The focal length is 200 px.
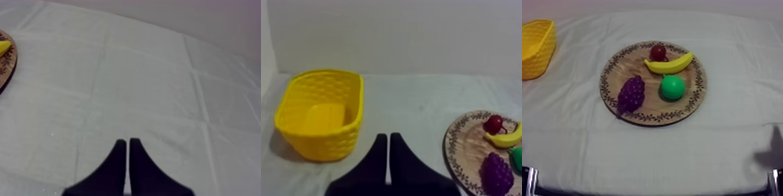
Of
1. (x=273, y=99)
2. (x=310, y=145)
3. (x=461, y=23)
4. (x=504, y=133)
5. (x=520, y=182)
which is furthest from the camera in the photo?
(x=461, y=23)

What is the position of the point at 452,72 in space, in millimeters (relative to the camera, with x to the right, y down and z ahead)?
(244, -101, 777)

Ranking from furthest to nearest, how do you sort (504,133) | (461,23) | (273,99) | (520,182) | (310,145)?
1. (461,23)
2. (273,99)
3. (504,133)
4. (520,182)
5. (310,145)

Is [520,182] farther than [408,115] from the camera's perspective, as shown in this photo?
No

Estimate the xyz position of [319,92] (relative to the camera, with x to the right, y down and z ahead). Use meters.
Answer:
(-0.206, -0.015, 0.560)

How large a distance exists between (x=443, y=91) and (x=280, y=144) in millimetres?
544

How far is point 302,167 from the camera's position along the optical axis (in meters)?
0.41

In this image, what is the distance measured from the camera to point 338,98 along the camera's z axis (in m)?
0.58

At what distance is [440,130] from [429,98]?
13.5cm

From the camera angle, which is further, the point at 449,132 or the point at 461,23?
the point at 461,23

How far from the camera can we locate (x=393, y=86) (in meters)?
0.69

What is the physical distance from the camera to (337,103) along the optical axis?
58.3 cm

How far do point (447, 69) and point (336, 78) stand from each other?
1.431ft

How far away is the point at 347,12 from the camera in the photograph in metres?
0.60

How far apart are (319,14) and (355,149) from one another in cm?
44.2

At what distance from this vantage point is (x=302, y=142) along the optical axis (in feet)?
1.18

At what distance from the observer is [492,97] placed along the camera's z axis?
68.9cm

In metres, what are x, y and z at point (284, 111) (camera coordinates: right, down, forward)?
(-0.248, 0.032, 0.421)

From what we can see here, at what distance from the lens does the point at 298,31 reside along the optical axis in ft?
2.01

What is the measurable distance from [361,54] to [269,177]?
497 mm

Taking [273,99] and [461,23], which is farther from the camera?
[461,23]

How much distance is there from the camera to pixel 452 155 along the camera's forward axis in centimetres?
46.5

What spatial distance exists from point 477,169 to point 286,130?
440 mm
